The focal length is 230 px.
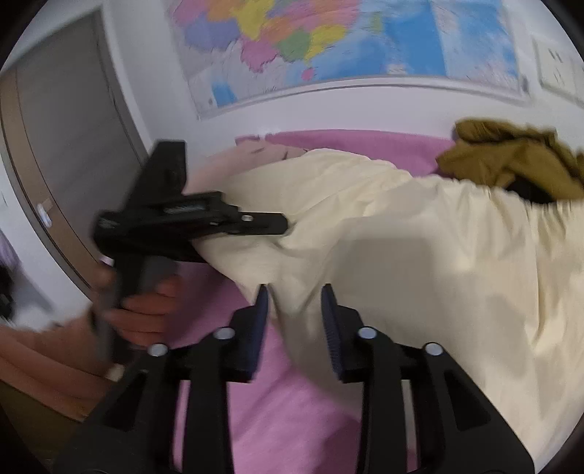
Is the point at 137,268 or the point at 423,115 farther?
the point at 423,115

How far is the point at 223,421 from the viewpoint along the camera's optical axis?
0.044 meters

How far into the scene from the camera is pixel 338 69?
0.363 metres

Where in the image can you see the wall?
(487, 108)

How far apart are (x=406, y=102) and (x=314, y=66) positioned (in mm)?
212

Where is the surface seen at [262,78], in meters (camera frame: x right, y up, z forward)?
(-0.079, 0.428, 0.484)

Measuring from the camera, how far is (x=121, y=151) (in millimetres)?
1075

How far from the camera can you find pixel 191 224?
0.149m

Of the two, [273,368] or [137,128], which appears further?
[137,128]

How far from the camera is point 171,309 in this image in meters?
0.170

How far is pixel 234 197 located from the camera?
0.770 ft

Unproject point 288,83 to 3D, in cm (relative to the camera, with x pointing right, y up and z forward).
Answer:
(-1.0, 38.0, 45.4)

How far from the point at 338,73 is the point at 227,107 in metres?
0.413

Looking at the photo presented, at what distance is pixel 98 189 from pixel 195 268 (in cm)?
138.4

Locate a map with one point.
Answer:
(329, 43)

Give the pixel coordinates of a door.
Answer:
(65, 146)

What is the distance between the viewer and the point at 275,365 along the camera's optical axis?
0.156 metres

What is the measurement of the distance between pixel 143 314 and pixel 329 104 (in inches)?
19.49

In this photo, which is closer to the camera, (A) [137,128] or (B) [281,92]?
(B) [281,92]

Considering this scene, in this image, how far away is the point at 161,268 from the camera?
16.8 centimetres
